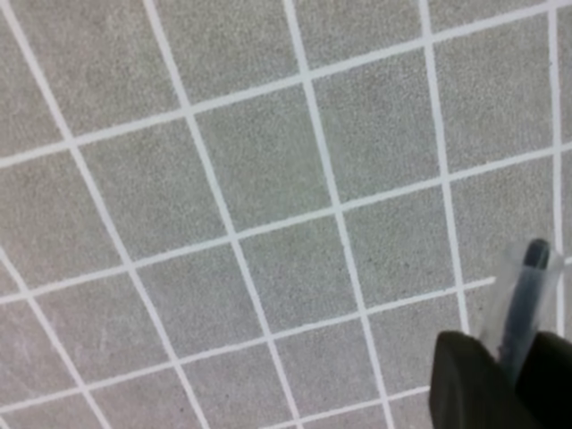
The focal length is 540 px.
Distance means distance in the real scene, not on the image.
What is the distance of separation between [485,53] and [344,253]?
0.269 feet

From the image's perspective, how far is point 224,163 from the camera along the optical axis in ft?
0.596

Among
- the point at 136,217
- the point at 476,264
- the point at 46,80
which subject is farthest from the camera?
the point at 476,264

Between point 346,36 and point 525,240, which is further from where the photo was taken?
point 525,240

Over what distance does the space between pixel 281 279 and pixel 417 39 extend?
9.5cm

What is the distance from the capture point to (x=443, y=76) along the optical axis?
0.573 ft

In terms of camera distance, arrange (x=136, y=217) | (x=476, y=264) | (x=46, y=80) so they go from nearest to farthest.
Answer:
(x=46, y=80) < (x=136, y=217) < (x=476, y=264)

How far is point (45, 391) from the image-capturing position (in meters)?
0.222

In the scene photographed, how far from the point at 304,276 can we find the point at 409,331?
5.3 centimetres

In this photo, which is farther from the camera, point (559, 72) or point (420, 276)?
point (420, 276)

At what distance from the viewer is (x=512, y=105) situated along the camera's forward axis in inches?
7.15

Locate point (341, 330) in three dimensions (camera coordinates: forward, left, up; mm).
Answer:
(220, -26, -40)

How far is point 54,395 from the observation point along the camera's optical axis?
0.223 m

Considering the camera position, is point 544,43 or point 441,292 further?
point 441,292

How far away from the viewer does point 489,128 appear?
0.606ft

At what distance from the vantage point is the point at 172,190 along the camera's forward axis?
0.607ft

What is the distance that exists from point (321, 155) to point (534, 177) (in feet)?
0.256

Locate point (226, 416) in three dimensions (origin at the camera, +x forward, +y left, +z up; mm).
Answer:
(237, 22, -80)

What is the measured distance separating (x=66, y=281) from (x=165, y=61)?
0.088 m

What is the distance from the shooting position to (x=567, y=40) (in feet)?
0.568

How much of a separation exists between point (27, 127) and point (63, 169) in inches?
0.65

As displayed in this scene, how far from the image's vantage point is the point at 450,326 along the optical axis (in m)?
0.224

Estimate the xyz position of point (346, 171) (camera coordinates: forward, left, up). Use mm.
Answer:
(187, -24, 20)
